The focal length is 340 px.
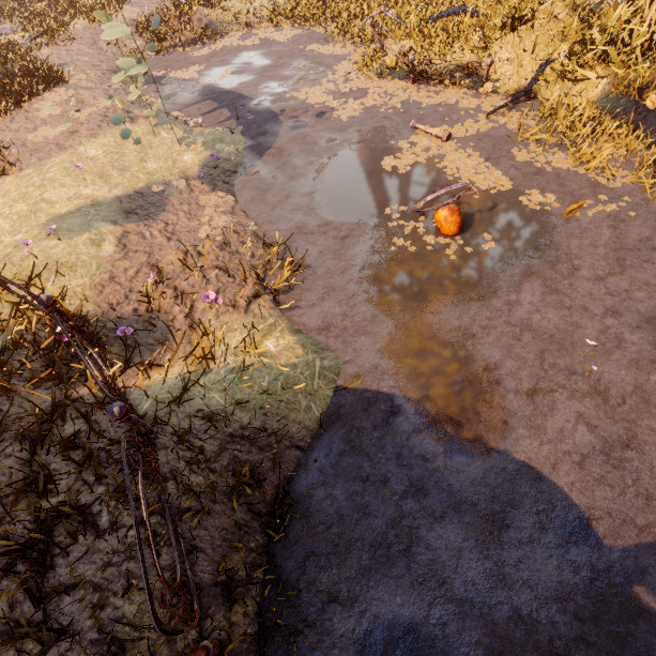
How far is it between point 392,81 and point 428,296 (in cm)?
847

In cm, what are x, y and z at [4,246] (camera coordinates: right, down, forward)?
(-572, -145, 610)

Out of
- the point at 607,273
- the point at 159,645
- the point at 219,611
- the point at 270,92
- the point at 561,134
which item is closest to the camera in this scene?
the point at 159,645

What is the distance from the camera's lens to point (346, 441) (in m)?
4.29

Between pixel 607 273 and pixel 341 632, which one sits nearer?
pixel 341 632

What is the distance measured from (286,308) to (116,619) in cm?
396

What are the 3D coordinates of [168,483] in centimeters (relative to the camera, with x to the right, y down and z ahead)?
(-163, 158, 355)

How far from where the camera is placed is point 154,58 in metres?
13.0

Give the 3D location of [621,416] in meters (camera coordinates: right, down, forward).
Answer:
(3.61, 1.09, 4.20)

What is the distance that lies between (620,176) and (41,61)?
17179mm

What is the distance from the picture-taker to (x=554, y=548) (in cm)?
352

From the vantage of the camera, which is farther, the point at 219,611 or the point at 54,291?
the point at 54,291

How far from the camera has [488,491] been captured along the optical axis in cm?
385

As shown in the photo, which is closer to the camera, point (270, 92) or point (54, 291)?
point (54, 291)

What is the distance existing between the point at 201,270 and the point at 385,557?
487 cm

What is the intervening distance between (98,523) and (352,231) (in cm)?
556

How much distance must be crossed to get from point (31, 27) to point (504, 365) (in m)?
22.1

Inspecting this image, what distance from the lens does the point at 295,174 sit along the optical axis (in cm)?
776

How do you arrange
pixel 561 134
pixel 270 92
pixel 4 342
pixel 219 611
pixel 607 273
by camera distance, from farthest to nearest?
pixel 270 92
pixel 561 134
pixel 607 273
pixel 4 342
pixel 219 611

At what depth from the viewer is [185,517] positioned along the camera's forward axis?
11.4 feet

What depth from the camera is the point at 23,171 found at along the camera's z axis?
771 cm

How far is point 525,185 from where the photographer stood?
273 inches

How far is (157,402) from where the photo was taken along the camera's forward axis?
3.79 meters
